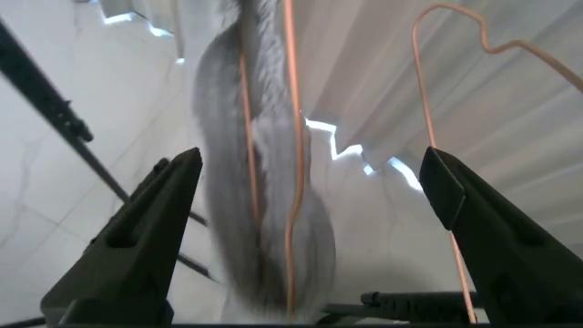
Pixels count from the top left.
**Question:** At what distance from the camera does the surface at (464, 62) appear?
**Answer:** 78.0 centimeters

